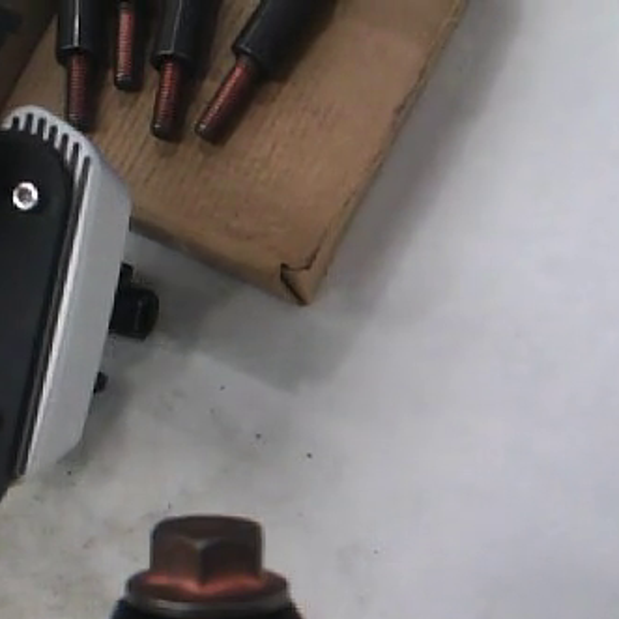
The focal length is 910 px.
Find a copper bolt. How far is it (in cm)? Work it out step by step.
Pixel: (240, 85)
Endpoints: (207, 139), (253, 64)
Size in pixels = √((253 − 207)² + (139 − 64)²) = 88 px
Actual size ≈ 3.0 cm
Depth = focal length × actual size ÷ size in pixels = 910 × 3.0 ÷ 88 = 31.0 cm
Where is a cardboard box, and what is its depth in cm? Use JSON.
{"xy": [262, 204], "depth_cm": 32.7}
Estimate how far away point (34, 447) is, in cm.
17.5
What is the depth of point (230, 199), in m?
0.33
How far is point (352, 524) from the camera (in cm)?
30.0
